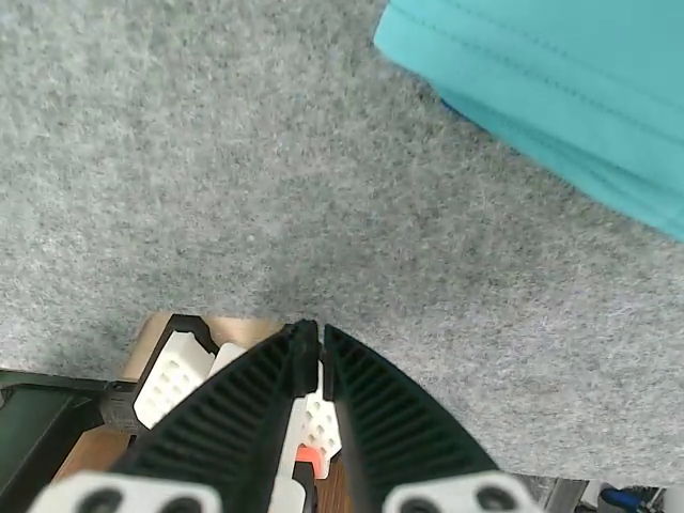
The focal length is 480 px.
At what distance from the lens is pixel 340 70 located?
159mm

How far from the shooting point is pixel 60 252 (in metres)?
0.213

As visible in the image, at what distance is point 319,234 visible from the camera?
194 mm

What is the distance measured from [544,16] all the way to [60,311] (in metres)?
0.236

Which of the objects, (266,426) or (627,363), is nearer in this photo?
(266,426)

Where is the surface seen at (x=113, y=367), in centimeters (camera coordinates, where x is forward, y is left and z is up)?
(25.0, 12.3, -5.7)

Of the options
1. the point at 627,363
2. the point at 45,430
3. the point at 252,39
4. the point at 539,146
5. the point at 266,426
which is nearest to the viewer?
the point at 266,426

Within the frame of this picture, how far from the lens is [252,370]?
11.0 cm

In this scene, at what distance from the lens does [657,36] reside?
0.106 metres

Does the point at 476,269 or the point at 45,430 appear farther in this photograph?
the point at 45,430

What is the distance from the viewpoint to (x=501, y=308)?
8.07 inches

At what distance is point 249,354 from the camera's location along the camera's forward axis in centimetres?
11.4

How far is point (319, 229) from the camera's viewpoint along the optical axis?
0.632 feet

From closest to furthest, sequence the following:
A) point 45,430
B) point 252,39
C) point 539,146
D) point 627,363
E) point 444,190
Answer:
point 539,146
point 252,39
point 444,190
point 627,363
point 45,430

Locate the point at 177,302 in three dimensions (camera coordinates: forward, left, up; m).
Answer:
(0.221, 0.080, -0.021)

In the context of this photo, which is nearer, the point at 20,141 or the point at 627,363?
the point at 20,141

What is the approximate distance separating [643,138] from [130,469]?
0.427 ft

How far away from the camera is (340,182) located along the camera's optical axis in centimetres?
18.1

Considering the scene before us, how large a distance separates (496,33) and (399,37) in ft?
0.074

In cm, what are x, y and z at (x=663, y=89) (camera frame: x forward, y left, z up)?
(11.1, -7.2, 3.9)

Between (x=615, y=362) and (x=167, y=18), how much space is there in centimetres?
22.4

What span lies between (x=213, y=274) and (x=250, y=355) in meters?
0.103

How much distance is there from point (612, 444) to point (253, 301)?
0.193 metres
